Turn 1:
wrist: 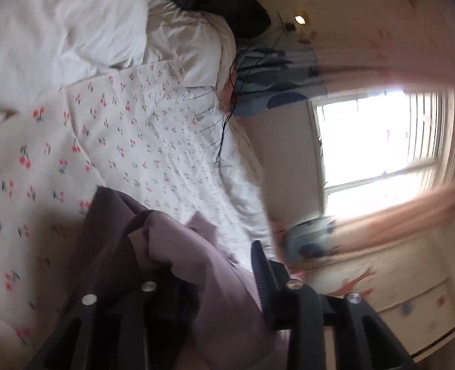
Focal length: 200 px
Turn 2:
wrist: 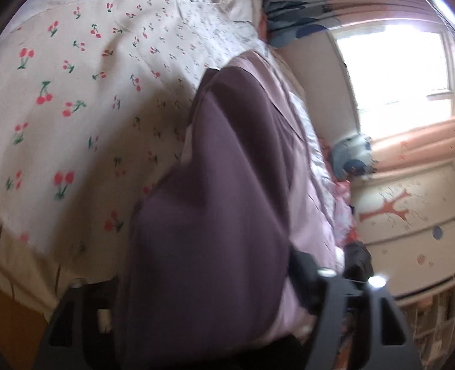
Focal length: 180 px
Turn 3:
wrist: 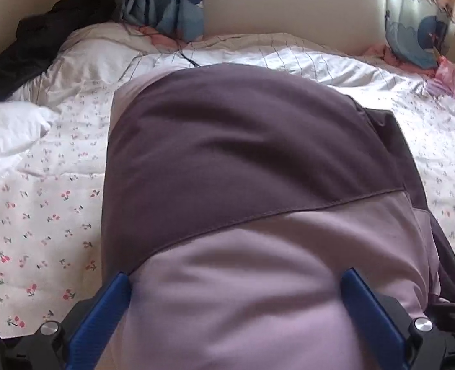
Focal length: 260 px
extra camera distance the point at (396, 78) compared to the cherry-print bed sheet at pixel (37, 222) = 46.0cm
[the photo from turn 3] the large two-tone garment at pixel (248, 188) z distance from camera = 11.7cm
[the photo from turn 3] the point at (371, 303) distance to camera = 7.9cm
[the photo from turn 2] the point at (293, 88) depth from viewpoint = 87.7cm
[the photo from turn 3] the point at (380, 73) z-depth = 73.2cm
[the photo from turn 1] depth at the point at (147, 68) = 31.8cm
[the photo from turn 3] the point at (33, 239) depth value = 23.7cm
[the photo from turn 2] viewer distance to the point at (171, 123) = 17.7cm
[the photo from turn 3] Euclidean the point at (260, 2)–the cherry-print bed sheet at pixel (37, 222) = 107.1cm
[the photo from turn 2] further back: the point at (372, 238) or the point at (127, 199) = the point at (372, 238)
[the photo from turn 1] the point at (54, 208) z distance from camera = 12.8cm
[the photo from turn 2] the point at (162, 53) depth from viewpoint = 17.7cm
